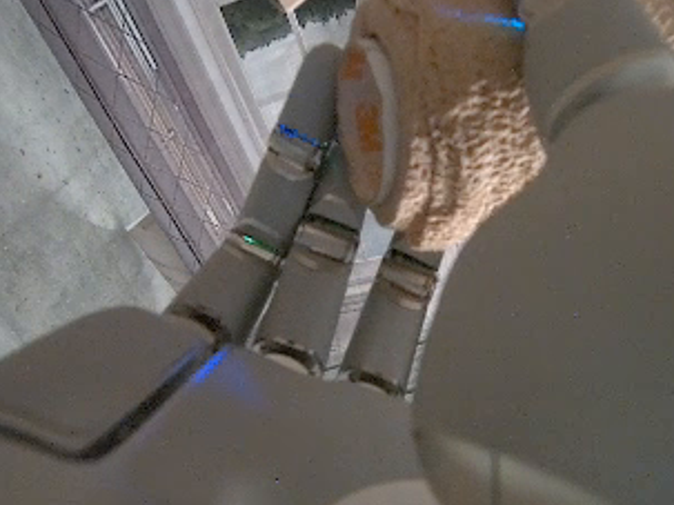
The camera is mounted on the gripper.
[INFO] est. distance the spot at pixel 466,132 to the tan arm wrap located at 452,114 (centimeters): 0.4
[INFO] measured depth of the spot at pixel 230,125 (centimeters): 71.9
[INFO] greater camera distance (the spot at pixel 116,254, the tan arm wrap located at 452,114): spot at pixel 116,254
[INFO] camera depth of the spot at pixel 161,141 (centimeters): 71.6
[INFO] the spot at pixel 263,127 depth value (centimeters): 72.5
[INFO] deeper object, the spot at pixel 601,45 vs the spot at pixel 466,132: spot at pixel 466,132
